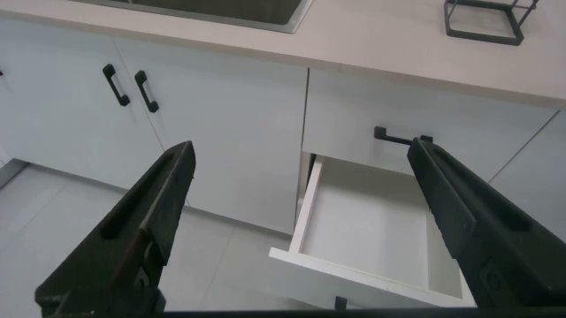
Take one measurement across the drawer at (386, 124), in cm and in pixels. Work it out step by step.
True span: about 36.1 cm
Opposite edges: (306, 110), (519, 149)
Span in pixels = sqrt((519 - 306)^2 + (149 - 110)^2) = 217 px
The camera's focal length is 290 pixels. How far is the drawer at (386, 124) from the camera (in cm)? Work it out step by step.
Depth = focal length * true span / span in pixels = 290 * 36.1 / 217 = 48.2 cm
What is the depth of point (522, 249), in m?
0.072
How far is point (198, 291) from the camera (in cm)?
92.3
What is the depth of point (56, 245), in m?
1.012
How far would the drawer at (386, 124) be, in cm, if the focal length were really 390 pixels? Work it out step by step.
Depth = focal length * true span / span in pixels = 390 * 36.1 / 217 = 64.9 cm
